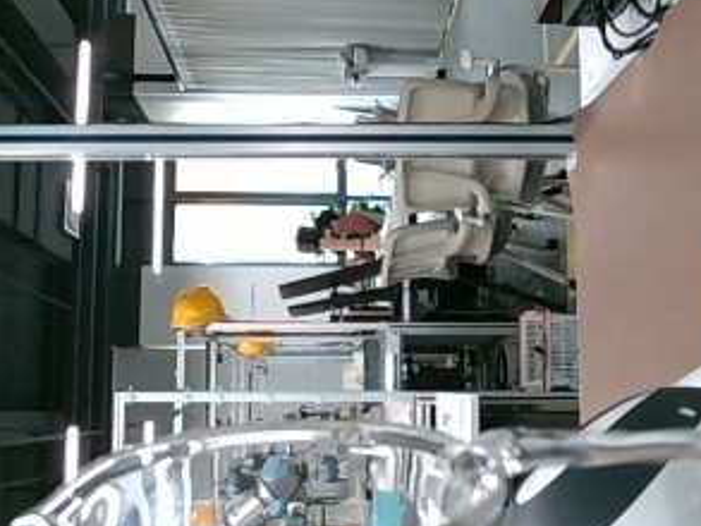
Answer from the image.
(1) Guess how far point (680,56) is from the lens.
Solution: Roughly 874 millimeters from the viewpoint.
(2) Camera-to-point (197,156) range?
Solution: It's roughly 1224 millimeters from the lens.
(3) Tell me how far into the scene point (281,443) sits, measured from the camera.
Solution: The depth is 137 millimeters.
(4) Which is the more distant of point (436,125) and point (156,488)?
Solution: point (436,125)
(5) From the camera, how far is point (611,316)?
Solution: Around 1087 millimeters.
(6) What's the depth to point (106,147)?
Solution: Roughly 1228 millimeters.
